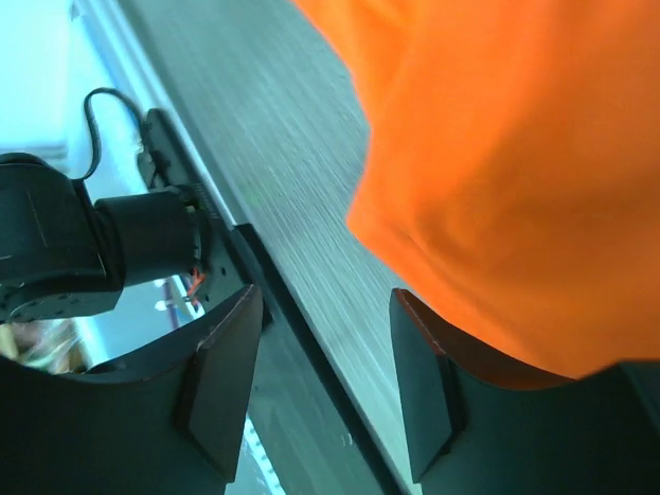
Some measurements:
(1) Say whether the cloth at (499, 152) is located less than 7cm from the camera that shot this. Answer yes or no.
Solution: no
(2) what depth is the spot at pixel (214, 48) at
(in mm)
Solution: Somewhere near 257mm.
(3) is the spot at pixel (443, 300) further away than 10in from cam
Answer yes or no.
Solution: no
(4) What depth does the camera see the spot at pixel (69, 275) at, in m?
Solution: Looks like 0.220m.
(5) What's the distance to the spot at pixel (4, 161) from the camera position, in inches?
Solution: Roughly 8.8in.
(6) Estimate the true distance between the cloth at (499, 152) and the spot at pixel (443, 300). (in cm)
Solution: That's roughly 6.2cm.
